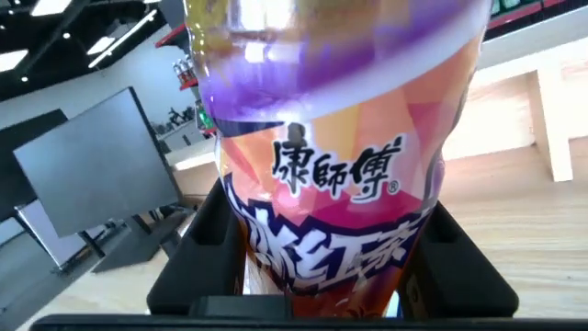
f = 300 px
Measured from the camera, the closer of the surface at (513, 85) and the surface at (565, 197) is the surface at (565, 197).
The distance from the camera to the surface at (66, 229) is 35in.
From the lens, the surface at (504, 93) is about 17in away.
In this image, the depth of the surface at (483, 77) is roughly 15in.
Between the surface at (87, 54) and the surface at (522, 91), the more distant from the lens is the surface at (87, 54).
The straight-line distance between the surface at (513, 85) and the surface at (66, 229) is 45in.
